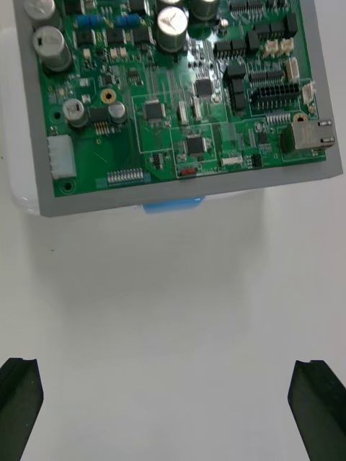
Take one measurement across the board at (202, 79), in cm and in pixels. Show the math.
True size ≈ 16.9 cm
Edges: (42, 100), (309, 66)
Size in pixels = sqrt((309 - 42)^2 + (100 - 66)^2) = 269 px
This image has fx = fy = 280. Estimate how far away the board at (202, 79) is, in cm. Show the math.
Distance = focal length * true size / size in pixels = 280 * 16.9 / 269 = 17.6 cm
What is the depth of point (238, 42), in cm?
17.6
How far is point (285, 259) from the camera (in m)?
0.323
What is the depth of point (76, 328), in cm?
31.0
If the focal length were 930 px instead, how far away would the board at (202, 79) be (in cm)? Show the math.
Distance = focal length * true size / size in pixels = 930 * 16.9 / 269 = 58.4 cm
